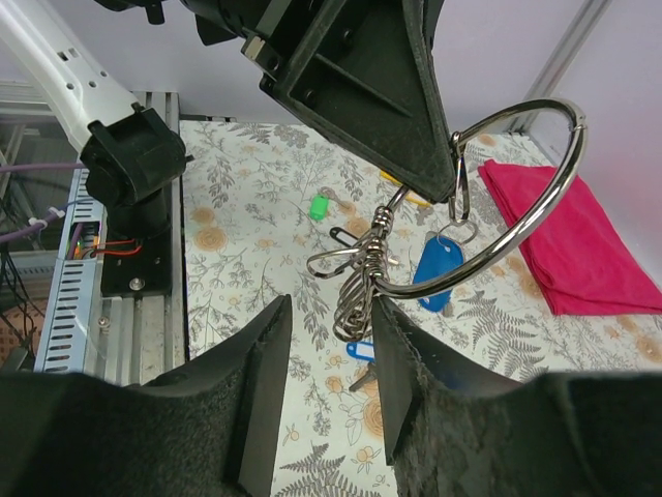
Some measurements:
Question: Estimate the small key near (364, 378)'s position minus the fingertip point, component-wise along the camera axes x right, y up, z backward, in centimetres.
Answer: (3.2, -11.4, -27.9)

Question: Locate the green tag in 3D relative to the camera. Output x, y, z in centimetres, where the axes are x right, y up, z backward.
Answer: (-1.9, 7.3, -58.2)

